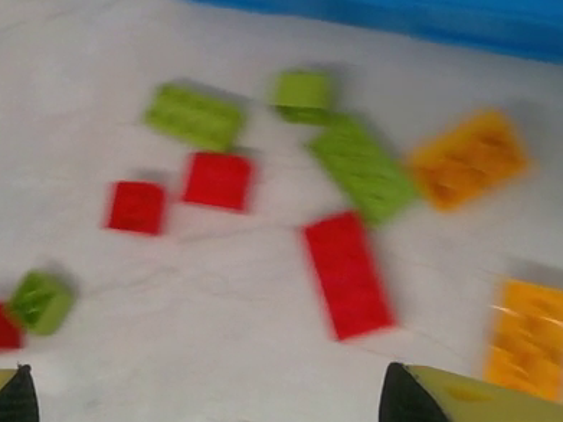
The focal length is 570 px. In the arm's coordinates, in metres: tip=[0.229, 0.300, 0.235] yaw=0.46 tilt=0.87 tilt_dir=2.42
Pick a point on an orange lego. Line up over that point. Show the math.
Orange lego: pixel (480, 156)
Spot straight below the gripper: (388, 381)
Gap right in the image: about 0.057 m
Gap up in the image: about 0.102 m
Image right, in the arm's axes = (cos(yaw), sin(yaw)) = (cos(0.46), sin(0.46)) = (0.896, 0.444)
Image up, in the arm's axes = (-sin(yaw), cos(yaw)) = (-0.444, 0.896)
Move = gap right * image right + gap up * image up = 0.057 * (0.896, 0.444) + 0.102 * (-0.444, 0.896) = (0.006, 0.117) m
Goal = tip + move = (0.229, 0.300) + (0.006, 0.117) = (0.235, 0.417) m
Distance to move = sqrt(0.006^2 + 0.117^2) = 0.117 m
Lined up before moving (within 0.02 m)? 0.117 >= 0.02, so no
